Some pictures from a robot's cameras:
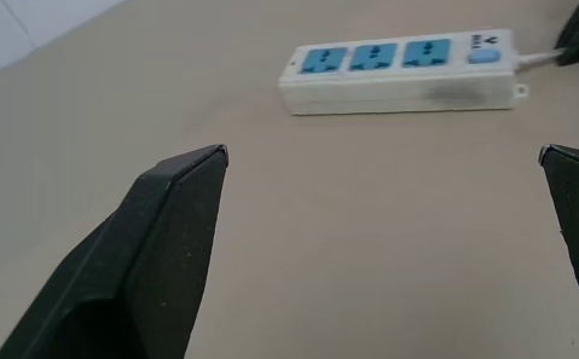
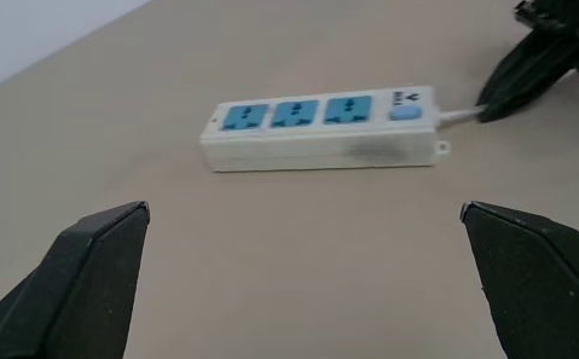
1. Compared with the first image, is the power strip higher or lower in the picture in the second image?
lower
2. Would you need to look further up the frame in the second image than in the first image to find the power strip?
no
